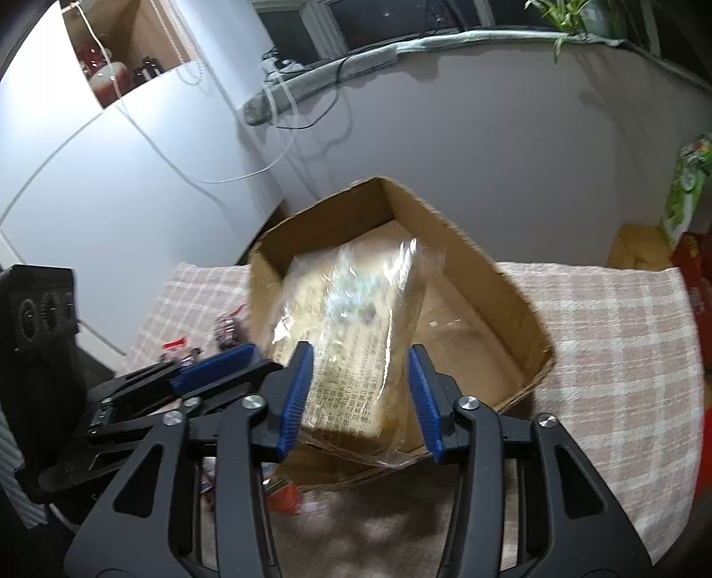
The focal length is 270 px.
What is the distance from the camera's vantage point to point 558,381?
148 mm

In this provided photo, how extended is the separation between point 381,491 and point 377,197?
0.926 ft

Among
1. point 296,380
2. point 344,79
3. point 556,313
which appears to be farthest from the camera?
point 344,79

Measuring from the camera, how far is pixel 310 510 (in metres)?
0.148

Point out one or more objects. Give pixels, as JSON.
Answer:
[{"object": "bread bag", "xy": [351, 337]}]

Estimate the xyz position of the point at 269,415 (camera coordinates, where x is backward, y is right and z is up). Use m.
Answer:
(-0.073, -0.027, -0.041)

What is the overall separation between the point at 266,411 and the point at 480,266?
159mm

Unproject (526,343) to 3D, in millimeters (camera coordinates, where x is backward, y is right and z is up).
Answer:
(-146, 106, -39)

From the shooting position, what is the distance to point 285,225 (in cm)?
28.9

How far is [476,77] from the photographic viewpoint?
362mm

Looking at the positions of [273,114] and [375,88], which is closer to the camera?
[375,88]

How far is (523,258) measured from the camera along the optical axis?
0.644 metres

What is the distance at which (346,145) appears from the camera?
1.916 feet

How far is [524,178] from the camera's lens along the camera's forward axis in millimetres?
482

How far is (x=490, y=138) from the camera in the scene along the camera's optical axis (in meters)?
0.449

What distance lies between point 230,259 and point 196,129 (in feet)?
1.118

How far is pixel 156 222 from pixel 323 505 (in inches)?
22.31

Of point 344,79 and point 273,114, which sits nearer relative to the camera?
point 344,79
